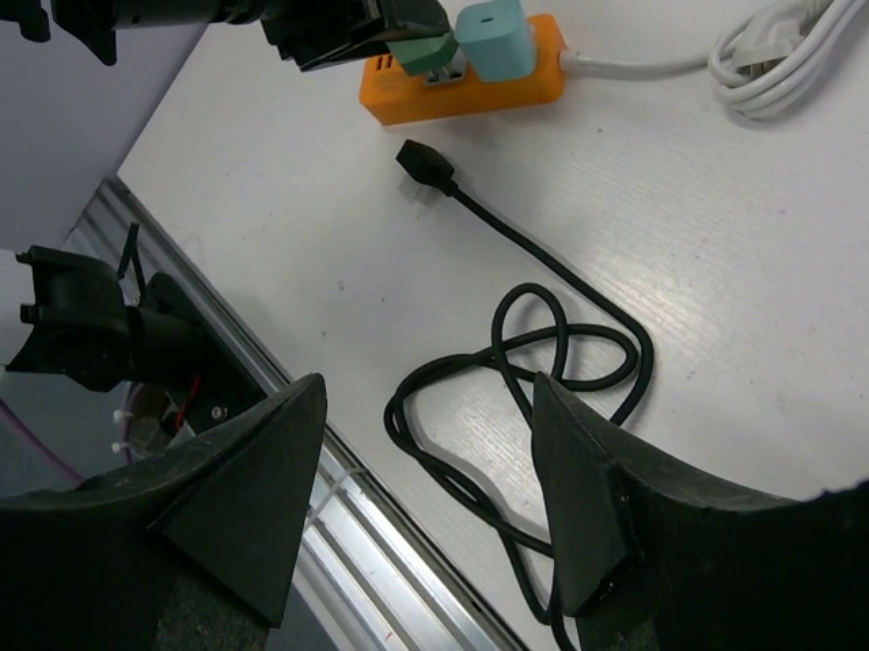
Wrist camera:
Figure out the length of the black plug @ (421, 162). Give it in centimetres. 4.2 centimetres
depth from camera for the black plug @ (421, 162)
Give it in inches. 14.8 inches
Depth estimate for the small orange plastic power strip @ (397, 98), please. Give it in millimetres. 404 millimetres
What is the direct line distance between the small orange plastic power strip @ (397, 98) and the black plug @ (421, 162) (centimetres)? 6.7 centimetres
